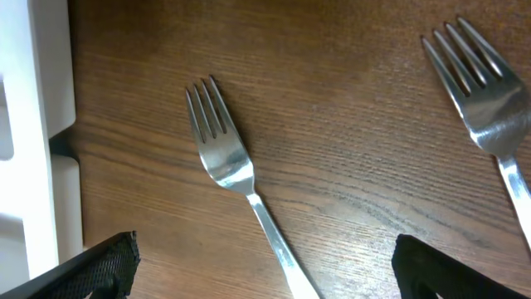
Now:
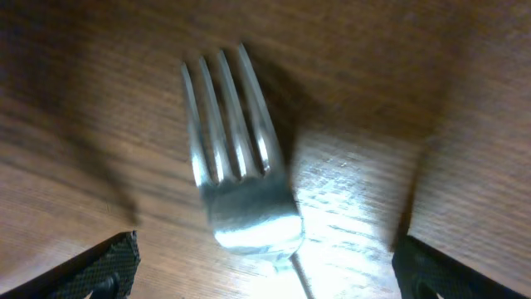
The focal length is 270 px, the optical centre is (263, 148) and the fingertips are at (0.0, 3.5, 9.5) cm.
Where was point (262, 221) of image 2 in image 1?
[232, 167]
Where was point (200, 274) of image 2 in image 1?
[210, 219]
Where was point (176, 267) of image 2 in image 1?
[195, 217]
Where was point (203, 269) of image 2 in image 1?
[211, 215]
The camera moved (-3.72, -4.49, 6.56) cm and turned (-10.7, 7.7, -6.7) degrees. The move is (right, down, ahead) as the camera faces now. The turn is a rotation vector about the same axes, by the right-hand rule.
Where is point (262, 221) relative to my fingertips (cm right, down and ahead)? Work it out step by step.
Same point in image 1: (232, 167)
Lens distortion: small
Corrected for the turn = (232, 167) rotated by (10.7, -7.7, 6.7) degrees = (195, 110)
Shift in y = 110 - 221 = -111 px
Pixels from centre = 110 - 148 = -38 px
Depth = (focal length * move down - pixels from centre * move ahead) / shift = (270 * (-4.49) - (-38) * 6.56) / (-111) = (-1212.3 - (-249.28)) / (-111) = -963.02 / (-111) = 8.7 cm
Right of the camera = (x - centre x) * depth / focal length = (262 - 263) * 8.7 / 270 = 0.0 cm
Down from the camera = (y - centre y) * depth / focal length = (221 - 148) * 8.7 / 270 = 2.4 cm
From the fingertips = (right, down, depth) - fingertips = (0.0, 2.4, 8.7) - (0.0, 3.5, 9.5) = (0.0, -1.1, -0.8) cm
Between the fingers? maybe
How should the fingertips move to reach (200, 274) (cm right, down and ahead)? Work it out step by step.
Same point in image 1: (210, 219)
Lens distortion: small
Corrected for the turn = (210, 219) rotated by (10.7, -7.7, 6.7) degrees = (168, 160)
Shift in y = 160 - 274 = -114 px
Pixels from centre = 160 - 148 = 12 px
Depth = (focal length * move down - pixels from centre * move ahead) / shift = (270 * (-4.49) - 12 * 6.56) / (-114) = (-1212.3 - 78.72) / (-114) = -1291.02 / (-114) = 11.3 cm
Right of the camera = (x - centre x) * depth / focal length = (200 - 263) * 11.3 / 270 = -2.6 cm
Down from the camera = (y - centre y) * depth / focal length = (274 - 148) * 11.3 / 270 = 5.3 cm
From the fingertips = (right, down, depth) - fingertips = (-2.6, 5.3, 11.3) - (0.0, 3.5, 9.5) = (-2.6, 1.8, 1.8) cm
Between the fingers? no
